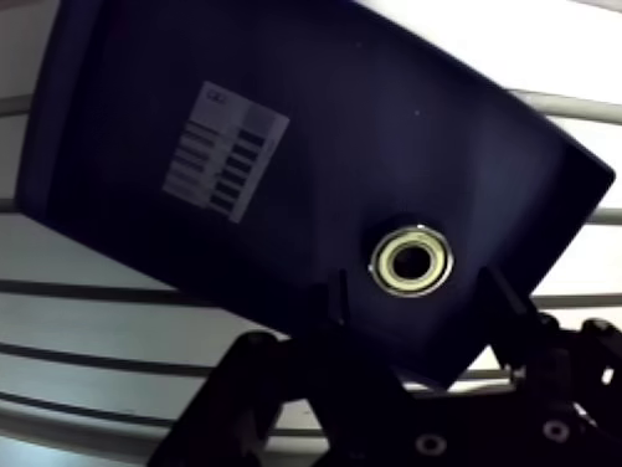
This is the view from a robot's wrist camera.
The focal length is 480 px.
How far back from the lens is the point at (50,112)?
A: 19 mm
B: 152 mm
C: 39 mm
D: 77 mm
B

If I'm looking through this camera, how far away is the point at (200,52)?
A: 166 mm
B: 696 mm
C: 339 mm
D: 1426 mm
A

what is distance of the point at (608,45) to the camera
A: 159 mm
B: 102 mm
A

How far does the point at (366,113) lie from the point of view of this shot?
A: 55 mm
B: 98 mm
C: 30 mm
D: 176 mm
D

